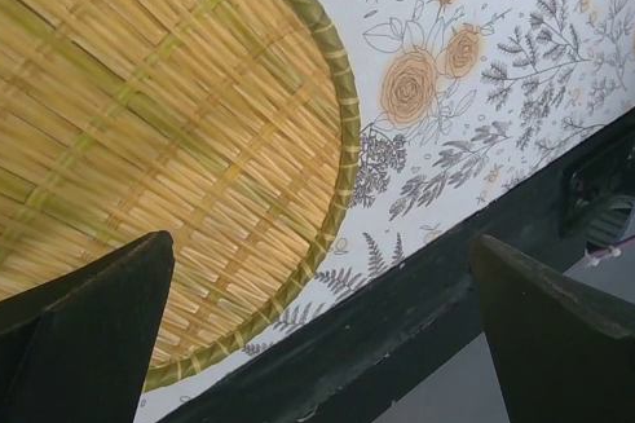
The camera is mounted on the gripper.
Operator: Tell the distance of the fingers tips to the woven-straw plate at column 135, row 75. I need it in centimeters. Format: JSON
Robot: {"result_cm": 8.7}
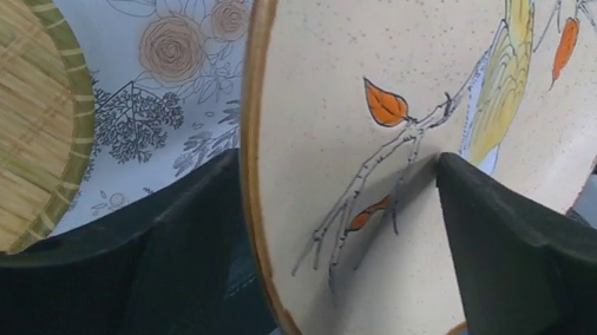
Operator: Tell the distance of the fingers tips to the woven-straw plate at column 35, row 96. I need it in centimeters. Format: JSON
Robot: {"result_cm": 15.5}
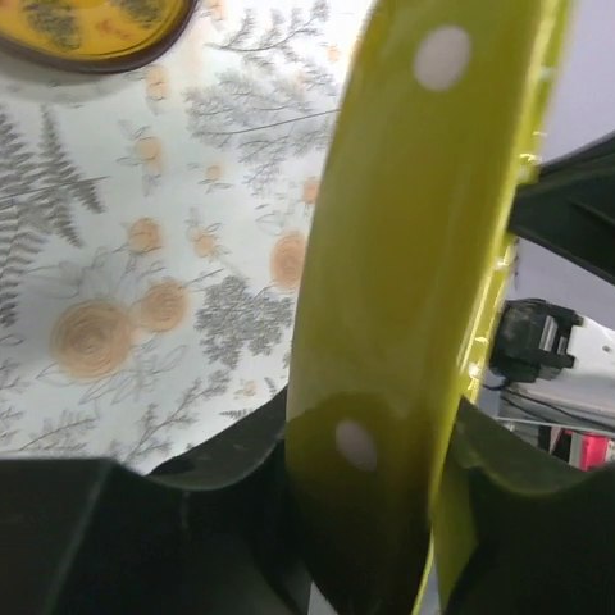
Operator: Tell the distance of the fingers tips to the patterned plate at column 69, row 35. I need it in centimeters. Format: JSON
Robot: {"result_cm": 19.2}
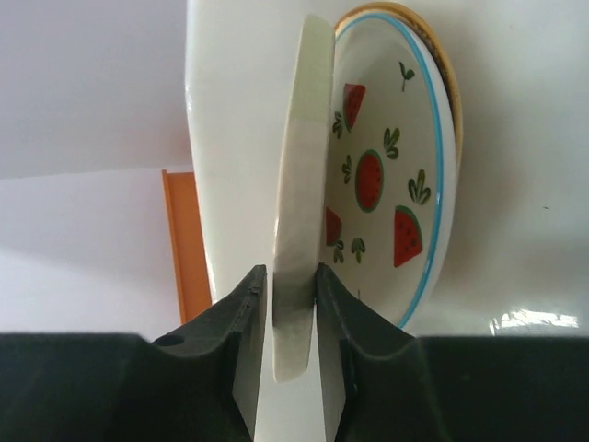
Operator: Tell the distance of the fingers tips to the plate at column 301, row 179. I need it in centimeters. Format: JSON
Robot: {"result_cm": 4.0}
